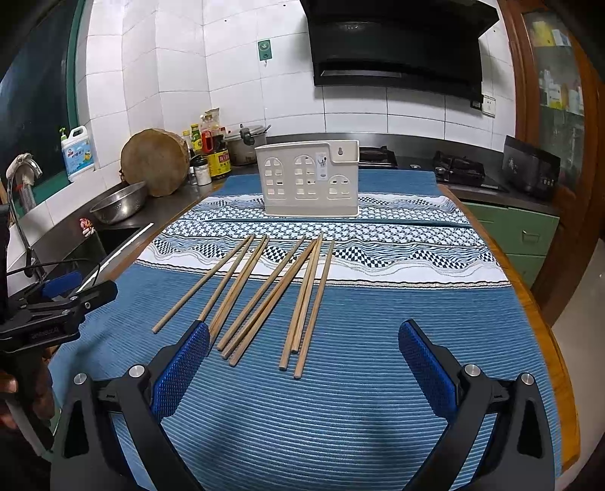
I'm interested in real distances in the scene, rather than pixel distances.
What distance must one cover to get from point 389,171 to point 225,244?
51.6 cm

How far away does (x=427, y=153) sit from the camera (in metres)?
1.02

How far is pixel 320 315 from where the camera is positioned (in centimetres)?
25.7

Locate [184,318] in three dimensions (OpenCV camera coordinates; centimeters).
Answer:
(-15.1, 7.9, 26.6)

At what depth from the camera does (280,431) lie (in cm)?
15.1

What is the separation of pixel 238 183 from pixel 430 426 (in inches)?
29.96

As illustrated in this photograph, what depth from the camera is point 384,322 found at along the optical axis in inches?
9.30

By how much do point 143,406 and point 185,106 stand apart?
1270 millimetres

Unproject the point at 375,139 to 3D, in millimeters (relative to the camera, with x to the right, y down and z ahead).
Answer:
(380, -608, 1047)

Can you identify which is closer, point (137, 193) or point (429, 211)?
point (429, 211)

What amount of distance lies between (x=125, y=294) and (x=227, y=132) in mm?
1165

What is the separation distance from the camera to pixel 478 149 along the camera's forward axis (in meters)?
0.91

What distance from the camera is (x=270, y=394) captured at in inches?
7.16

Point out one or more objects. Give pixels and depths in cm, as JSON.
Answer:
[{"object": "blue mat", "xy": [378, 340], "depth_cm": 21.9}, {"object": "wooden chopsticks", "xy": [271, 301], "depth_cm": 27.3}, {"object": "white holder", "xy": [308, 179], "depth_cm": 41.1}]

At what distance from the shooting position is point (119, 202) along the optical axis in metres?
0.62

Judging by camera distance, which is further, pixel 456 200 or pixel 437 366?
pixel 456 200

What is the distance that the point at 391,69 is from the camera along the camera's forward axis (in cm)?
78.6

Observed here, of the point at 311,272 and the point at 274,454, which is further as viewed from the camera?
the point at 311,272
